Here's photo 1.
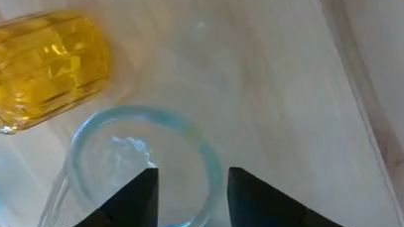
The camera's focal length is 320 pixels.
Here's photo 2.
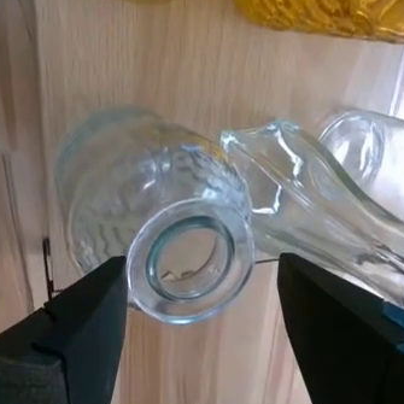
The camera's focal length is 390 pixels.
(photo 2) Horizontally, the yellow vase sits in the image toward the right.
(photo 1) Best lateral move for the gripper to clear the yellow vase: right.
